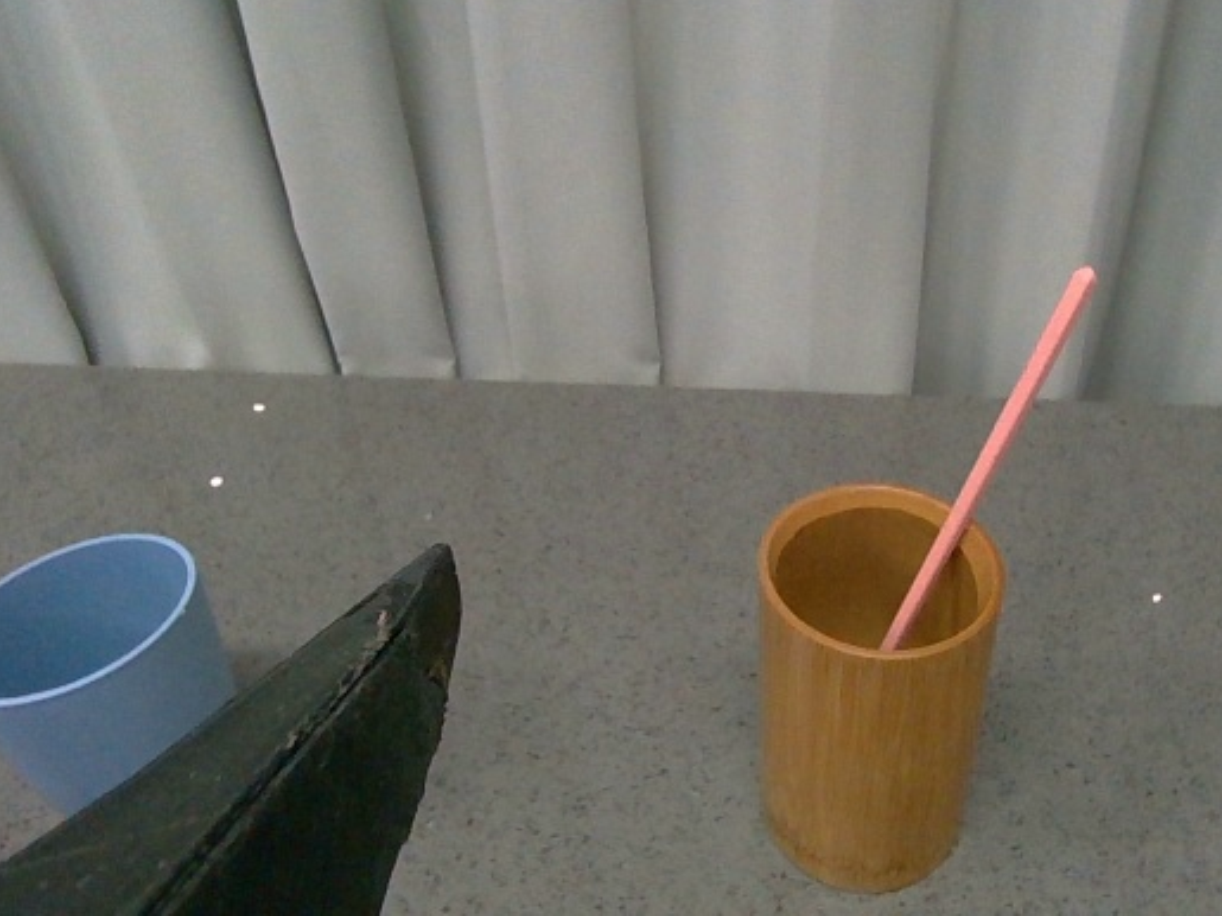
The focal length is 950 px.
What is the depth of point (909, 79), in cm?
53.5
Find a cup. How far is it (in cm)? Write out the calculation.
Position in the image: (869, 727)
Opposite edges: (762, 688), (985, 688)
Size in the image = 985 − 762 = 223 px
Actual size ≈ 7.4 cm
Depth = focal length × actual size / size in the image = 950 × 7.4 / 223 = 31.5 cm
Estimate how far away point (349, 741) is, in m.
0.08
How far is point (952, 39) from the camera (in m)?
0.56
